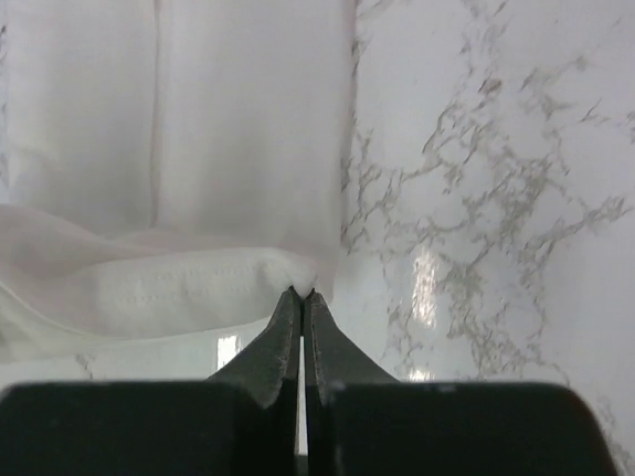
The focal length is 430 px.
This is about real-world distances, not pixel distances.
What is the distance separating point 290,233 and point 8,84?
0.213m

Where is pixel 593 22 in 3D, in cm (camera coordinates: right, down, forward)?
(15.4, -12.0, 24.2)

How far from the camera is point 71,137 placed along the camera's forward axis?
10.85 inches

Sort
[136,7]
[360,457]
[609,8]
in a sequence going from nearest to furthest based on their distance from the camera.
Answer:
[360,457], [609,8], [136,7]

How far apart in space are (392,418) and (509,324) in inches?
9.73

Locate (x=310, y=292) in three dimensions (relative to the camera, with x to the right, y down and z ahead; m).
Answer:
(-0.002, 0.019, 0.150)

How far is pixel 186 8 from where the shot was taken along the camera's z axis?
10.37 inches

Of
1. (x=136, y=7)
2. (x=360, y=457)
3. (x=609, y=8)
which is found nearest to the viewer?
(x=360, y=457)

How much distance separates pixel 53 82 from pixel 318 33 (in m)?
0.174

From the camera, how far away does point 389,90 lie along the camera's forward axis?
25.4cm

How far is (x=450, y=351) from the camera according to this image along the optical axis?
25.6cm

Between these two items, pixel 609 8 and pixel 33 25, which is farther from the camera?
pixel 33 25

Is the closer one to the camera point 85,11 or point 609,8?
point 609,8

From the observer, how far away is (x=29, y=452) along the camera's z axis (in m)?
0.030

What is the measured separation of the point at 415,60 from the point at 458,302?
0.471 feet

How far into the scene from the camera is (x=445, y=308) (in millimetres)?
256

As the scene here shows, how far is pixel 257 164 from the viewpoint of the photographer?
26.3 cm

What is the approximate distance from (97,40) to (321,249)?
195mm

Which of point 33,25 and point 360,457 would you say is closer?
point 360,457

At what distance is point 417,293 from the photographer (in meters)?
0.257

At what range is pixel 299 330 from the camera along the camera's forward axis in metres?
0.110

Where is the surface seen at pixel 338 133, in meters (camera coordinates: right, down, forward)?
(0.012, -0.062, 0.258)

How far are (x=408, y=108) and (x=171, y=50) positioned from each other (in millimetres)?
149
